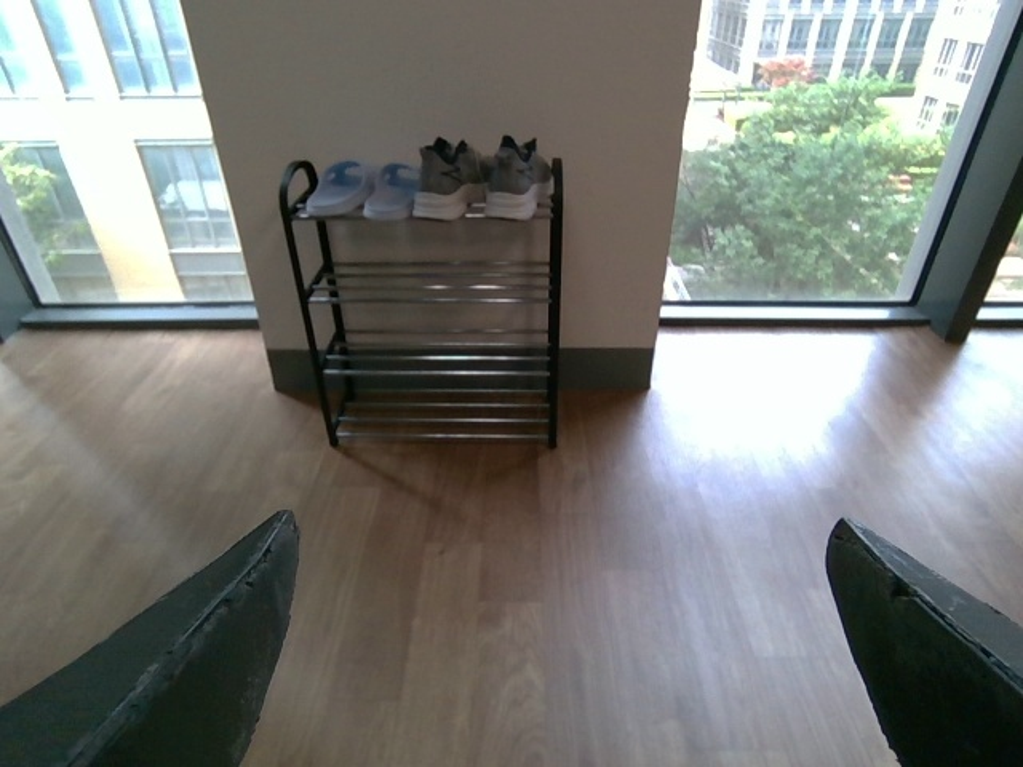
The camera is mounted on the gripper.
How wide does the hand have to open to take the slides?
101mm
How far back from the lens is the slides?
1169mm
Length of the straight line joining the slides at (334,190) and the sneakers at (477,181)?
263mm
